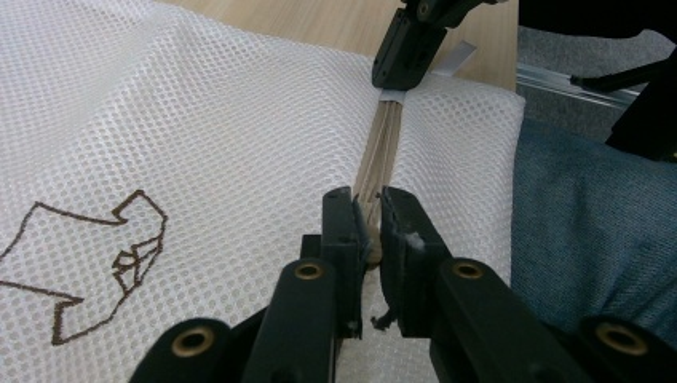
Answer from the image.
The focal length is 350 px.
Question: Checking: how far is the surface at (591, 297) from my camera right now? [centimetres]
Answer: 21.4

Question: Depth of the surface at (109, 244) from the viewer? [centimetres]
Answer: 14.5

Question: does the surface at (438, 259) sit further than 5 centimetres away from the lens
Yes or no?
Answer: Yes

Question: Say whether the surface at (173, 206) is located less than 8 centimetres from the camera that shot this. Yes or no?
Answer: No

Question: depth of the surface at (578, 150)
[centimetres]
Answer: 24.7

